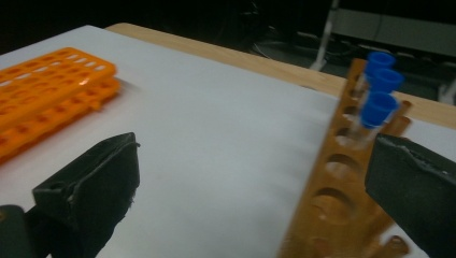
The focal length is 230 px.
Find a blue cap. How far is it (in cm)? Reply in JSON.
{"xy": [382, 104], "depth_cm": 13.7}
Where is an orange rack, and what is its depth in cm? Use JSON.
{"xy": [59, 86], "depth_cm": 29.0}
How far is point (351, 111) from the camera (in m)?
0.193
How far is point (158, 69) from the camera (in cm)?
41.5
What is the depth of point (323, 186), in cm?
13.8
